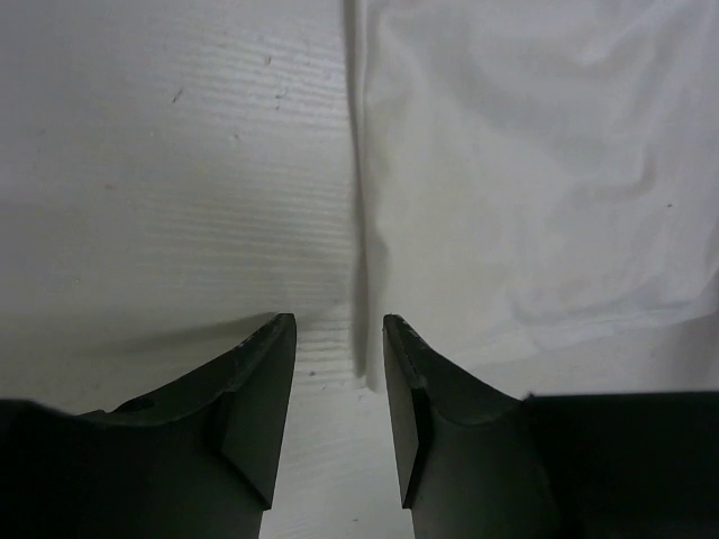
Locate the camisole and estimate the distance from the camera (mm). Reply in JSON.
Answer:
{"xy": [528, 168], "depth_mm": 194}

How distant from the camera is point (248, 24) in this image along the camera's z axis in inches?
5.03

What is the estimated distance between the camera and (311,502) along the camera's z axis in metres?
0.18

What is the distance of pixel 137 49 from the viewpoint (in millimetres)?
116

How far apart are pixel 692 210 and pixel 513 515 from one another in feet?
1.00

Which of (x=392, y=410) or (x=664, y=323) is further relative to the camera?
(x=664, y=323)

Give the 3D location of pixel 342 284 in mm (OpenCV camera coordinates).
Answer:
(-3, 3, 162)

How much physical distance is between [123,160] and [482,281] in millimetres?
148

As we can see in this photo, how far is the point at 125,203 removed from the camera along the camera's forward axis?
0.12 metres

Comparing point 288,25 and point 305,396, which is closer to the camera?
point 288,25

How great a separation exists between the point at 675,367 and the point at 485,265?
214 mm

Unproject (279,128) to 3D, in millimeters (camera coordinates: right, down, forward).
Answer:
(-23, -47, 139)

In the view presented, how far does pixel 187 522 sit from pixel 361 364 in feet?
0.37

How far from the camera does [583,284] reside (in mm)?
232

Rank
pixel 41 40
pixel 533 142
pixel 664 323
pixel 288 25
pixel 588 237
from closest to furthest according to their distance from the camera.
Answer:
pixel 41 40 → pixel 288 25 → pixel 533 142 → pixel 588 237 → pixel 664 323

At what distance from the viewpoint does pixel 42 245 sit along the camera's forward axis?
4.58 inches

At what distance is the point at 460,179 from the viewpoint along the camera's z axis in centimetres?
17.7

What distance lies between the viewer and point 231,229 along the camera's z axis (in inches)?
5.48
